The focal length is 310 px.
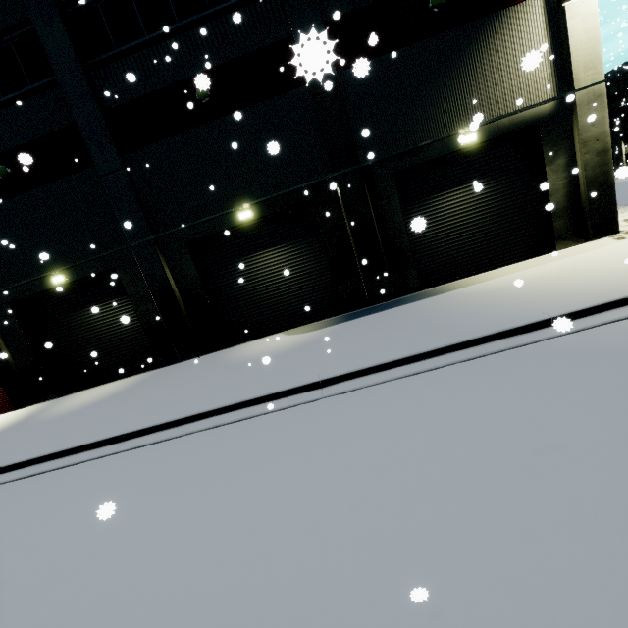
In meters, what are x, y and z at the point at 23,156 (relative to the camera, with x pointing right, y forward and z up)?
(-3.85, 4.16, 2.08)

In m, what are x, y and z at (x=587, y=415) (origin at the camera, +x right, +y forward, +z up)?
(3.55, 4.08, -1.32)

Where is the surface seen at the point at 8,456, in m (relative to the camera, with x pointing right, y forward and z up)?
(-8.27, 8.50, -3.86)

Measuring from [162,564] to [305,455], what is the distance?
2.26 m

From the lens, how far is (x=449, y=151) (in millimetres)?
10789

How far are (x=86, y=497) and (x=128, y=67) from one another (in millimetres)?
12852

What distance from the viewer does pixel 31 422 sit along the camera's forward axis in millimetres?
11078

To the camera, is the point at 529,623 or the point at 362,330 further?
the point at 362,330

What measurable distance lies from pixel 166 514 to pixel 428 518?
3.81 metres

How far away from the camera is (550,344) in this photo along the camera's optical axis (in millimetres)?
5953

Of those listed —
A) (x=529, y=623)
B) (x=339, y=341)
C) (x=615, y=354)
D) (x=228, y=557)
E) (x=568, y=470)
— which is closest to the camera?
(x=529, y=623)

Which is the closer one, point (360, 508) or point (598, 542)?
point (598, 542)

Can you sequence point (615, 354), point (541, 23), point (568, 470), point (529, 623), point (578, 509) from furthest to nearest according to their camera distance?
point (541, 23), point (615, 354), point (568, 470), point (578, 509), point (529, 623)

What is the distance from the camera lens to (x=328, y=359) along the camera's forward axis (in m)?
8.05

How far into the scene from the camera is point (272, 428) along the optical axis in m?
6.19

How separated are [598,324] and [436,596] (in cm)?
598

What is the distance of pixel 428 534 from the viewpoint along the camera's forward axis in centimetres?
323

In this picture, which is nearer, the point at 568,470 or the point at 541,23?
the point at 568,470

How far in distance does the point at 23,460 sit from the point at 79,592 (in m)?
5.96

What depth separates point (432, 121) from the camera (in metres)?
10.6

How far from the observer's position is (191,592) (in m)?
3.42

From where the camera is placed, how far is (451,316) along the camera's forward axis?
827 cm

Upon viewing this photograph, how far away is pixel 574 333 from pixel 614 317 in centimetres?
79
